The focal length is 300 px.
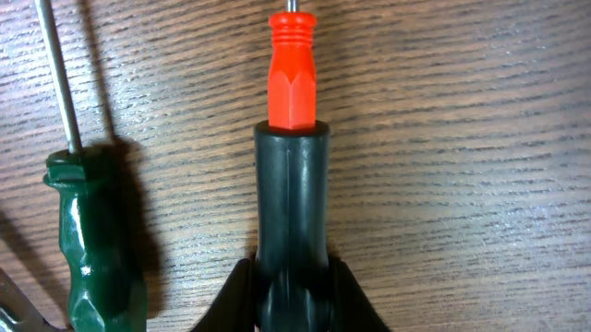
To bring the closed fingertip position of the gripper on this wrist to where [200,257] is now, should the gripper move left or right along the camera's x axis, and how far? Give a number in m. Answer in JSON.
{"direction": "left", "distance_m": 0.030}

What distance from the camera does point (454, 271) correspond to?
0.095 metres

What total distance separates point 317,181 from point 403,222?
0.036 meters

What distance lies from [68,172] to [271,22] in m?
0.063

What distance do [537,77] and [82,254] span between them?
0.422ft

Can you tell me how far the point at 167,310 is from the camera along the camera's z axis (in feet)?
0.356

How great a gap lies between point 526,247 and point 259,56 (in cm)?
9.7

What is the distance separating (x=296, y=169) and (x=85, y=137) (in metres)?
0.064

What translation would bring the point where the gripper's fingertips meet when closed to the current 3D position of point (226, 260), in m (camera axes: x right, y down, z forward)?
(-0.022, -0.003, 0.004)

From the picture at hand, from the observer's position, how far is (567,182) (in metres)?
0.083

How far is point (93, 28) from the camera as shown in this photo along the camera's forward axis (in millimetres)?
76

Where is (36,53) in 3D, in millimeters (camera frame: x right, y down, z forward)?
(-68, -30, 79)

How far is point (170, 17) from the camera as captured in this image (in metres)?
0.074

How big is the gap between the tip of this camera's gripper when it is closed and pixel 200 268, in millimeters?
31

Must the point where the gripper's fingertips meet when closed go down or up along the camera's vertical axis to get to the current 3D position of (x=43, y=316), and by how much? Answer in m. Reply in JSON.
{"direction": "down", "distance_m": 0.023}

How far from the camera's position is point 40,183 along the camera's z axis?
9.3 centimetres

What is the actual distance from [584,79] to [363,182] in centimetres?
5.9

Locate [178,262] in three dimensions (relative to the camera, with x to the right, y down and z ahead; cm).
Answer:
(-3.8, 3.3, 10.1)

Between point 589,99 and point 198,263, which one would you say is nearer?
point 589,99

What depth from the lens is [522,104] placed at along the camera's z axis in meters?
0.076

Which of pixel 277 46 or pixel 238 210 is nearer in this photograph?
pixel 277 46

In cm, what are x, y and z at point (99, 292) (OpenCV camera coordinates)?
(-5.6, 3.7, 8.6)

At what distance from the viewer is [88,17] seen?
75 millimetres

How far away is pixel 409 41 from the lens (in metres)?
0.073
